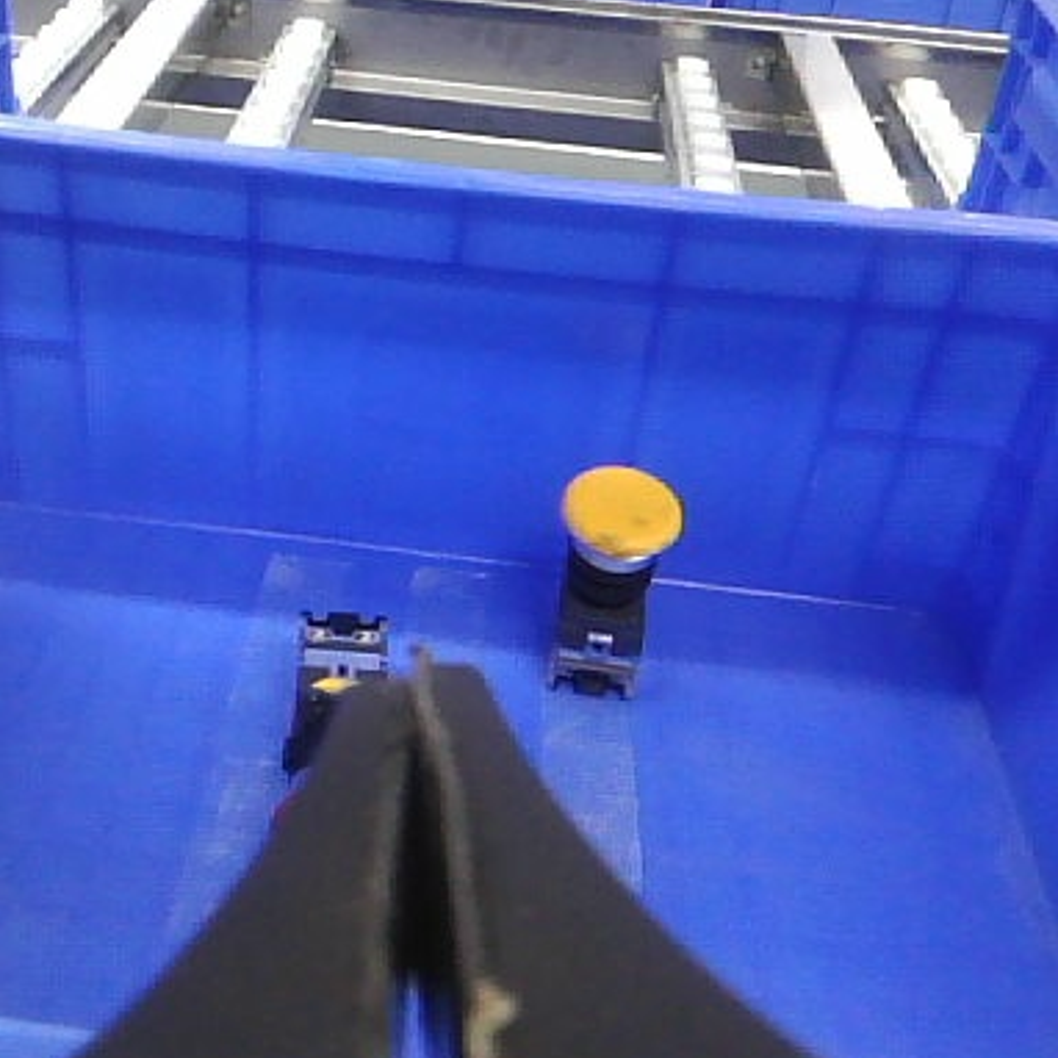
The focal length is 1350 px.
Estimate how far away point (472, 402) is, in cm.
46.9
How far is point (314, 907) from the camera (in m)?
0.079
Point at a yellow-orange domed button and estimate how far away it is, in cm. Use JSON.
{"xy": [621, 510], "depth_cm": 42.2}
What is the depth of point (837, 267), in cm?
42.6
